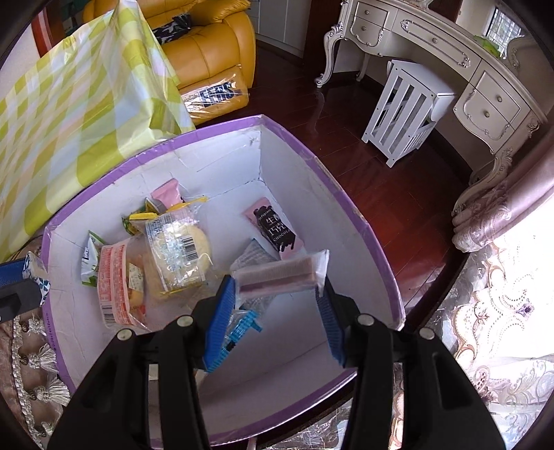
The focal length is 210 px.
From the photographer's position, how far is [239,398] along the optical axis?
15.8cm

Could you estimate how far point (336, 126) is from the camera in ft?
3.444

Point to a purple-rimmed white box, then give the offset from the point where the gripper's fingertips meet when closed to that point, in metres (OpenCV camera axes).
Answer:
(332,193), offset (0.048, -0.067, 0.052)

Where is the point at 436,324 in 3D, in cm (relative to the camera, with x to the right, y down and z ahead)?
(58.6, 35.6, 56.0)

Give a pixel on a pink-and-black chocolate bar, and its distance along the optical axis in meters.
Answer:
(273, 228), 0.253 meters

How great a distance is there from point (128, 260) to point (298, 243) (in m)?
0.208

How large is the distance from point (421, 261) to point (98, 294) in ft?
3.375

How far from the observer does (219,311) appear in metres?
0.086

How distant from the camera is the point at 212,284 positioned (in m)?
0.227

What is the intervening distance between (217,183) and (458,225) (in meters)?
1.077

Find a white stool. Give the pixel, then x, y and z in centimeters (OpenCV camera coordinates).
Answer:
(405, 114), at (55.3, -48.6, 69.8)

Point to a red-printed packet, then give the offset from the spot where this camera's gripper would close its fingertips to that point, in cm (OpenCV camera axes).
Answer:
(115, 280), offset (-18.0, 2.3, 5.4)

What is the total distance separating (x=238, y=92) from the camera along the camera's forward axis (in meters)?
0.859

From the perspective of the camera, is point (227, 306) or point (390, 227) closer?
point (227, 306)

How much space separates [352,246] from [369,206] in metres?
0.758

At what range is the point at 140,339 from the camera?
65mm

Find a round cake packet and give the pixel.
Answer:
(180,252)

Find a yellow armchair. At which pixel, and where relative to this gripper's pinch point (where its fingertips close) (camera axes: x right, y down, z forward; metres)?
(207, 52), offset (-0.298, -0.797, 0.523)

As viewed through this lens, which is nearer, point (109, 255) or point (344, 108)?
point (109, 255)

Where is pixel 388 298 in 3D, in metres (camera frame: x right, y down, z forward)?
(0.089, 0.056, 0.146)

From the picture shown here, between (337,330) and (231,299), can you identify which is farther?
(231,299)

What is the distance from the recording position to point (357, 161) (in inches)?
37.51

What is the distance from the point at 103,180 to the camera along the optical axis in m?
0.165
